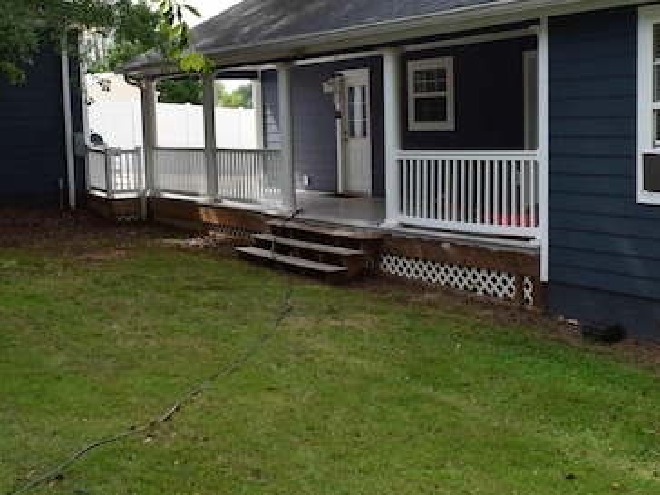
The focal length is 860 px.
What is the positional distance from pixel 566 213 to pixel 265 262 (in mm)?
3691

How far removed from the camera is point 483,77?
411 inches

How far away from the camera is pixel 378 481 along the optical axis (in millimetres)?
4024

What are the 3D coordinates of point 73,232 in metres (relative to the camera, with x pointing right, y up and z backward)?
(-3.61, 0.21, -12.14)

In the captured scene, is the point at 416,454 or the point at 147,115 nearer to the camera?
the point at 416,454

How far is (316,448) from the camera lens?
4.40 metres

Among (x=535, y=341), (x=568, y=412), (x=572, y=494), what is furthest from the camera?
(x=535, y=341)

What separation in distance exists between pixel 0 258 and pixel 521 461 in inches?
289

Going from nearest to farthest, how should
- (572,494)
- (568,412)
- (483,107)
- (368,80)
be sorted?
(572,494) < (568,412) < (483,107) < (368,80)

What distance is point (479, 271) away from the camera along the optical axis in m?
8.02

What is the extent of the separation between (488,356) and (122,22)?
7616 mm

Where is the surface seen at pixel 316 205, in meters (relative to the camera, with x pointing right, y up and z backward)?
(-0.18, 0.55, -11.16)

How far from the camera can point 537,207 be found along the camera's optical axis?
789 centimetres

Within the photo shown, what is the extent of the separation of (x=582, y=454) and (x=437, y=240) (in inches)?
156

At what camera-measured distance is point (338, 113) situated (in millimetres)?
12930

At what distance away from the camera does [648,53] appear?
6.20 m

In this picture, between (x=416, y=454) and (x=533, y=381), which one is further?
(x=533, y=381)

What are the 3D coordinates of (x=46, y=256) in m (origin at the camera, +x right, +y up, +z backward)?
(-3.29, -0.10, -10.02)

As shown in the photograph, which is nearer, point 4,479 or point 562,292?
point 4,479

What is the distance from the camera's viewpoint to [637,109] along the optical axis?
632 centimetres

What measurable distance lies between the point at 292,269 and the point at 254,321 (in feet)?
7.13

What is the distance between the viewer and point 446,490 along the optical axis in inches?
155

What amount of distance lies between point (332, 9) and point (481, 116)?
2.31m
